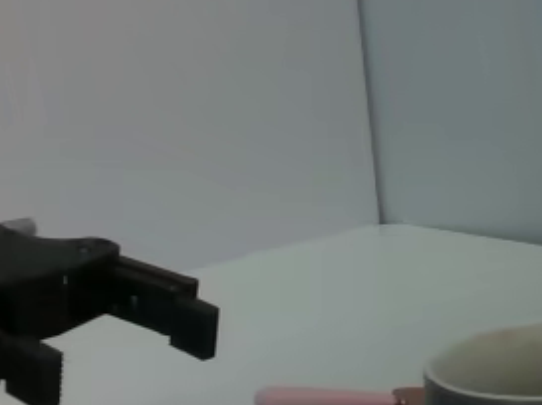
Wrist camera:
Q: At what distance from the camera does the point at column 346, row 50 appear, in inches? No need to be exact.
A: 41
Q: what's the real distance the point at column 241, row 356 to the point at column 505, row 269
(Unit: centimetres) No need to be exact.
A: 23
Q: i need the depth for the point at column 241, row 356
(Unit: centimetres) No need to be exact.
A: 72
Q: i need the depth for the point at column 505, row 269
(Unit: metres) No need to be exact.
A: 0.85
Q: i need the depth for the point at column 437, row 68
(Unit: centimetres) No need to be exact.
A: 98
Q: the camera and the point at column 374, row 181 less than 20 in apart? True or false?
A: False
